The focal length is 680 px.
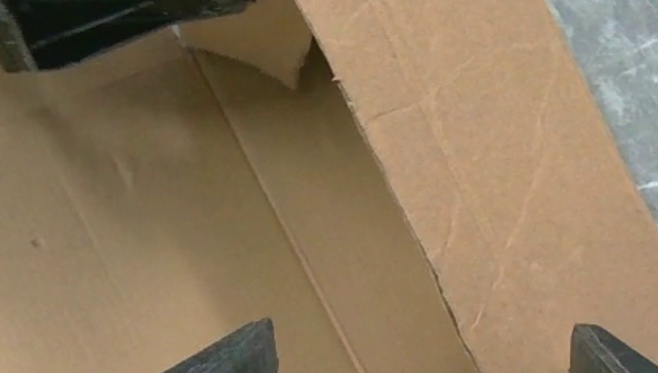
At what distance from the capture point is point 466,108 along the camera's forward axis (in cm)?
17.3

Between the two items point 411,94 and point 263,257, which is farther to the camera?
point 263,257

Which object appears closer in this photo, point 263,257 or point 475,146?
point 475,146

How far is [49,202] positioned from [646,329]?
26.7 cm

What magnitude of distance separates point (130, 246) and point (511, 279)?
0.699ft

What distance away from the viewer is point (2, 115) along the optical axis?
339mm

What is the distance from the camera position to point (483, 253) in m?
0.165

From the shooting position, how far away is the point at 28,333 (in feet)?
1.056

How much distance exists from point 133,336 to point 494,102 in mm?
217

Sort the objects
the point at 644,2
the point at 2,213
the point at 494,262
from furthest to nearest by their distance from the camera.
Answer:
1. the point at 644,2
2. the point at 2,213
3. the point at 494,262

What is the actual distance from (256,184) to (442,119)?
17.8cm

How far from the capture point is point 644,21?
1.190ft

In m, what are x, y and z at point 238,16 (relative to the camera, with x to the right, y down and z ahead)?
(-0.035, -0.070, 0.301)

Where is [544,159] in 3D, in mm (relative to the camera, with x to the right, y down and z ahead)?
(56, -7, 172)

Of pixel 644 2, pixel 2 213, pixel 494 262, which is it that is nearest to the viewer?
pixel 494 262

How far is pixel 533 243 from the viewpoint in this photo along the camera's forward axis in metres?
0.168

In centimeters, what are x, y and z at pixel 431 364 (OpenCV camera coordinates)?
(5.0, 8.7, 32.5)

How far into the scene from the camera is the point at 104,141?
13.33 inches

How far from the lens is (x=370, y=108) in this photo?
16.9 cm

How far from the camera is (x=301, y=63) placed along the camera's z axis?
0.324 m

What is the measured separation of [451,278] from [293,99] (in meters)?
0.198

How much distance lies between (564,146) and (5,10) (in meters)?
0.175
